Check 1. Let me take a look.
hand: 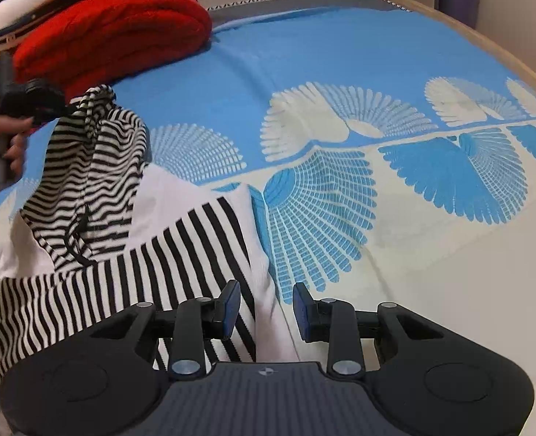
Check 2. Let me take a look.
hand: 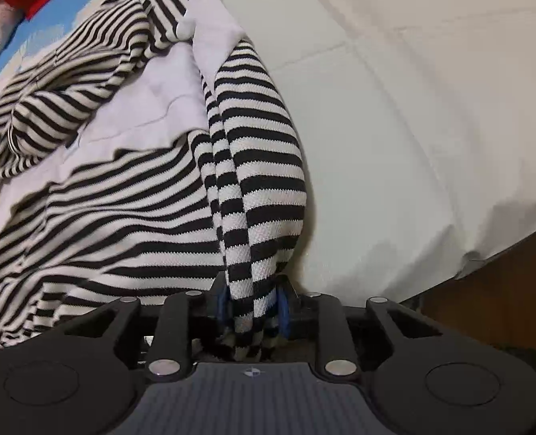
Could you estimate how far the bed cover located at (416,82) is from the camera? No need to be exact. 195 millimeters
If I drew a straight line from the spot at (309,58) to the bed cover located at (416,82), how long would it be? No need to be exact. 89 millimeters
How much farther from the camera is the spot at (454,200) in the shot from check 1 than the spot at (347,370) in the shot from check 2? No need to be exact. 193 millimeters
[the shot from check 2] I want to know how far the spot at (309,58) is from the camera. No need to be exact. 220 millimeters
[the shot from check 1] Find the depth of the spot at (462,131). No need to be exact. 313 millimeters
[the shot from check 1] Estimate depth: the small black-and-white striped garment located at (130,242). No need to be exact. 265 millimeters
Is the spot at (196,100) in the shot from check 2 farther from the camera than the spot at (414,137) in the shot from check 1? no
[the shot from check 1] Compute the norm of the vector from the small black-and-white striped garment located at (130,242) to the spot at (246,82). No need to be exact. 328 millimeters
